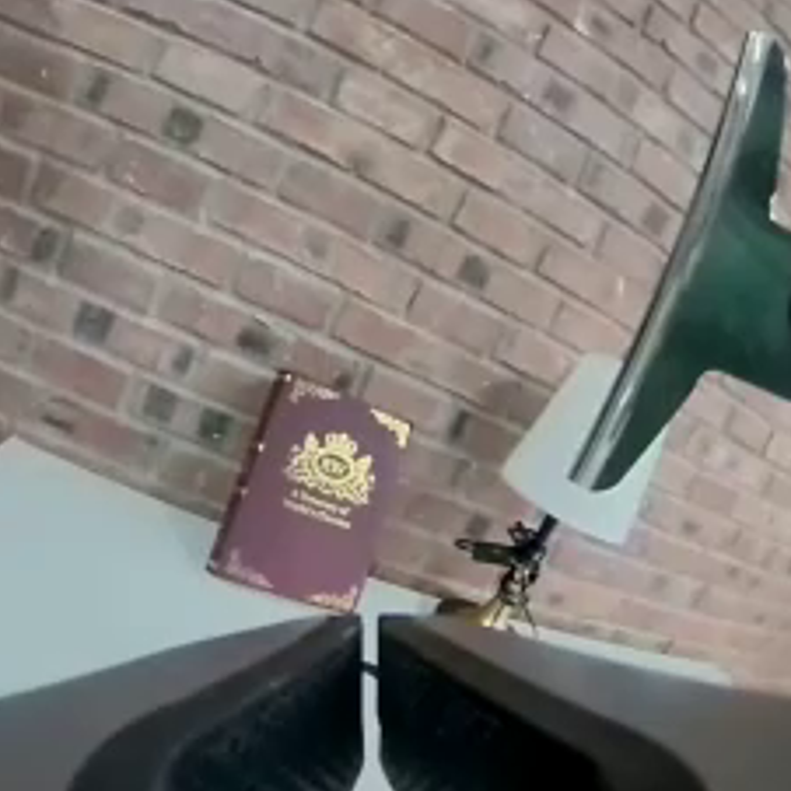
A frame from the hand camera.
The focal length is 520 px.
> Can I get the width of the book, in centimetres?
15.8
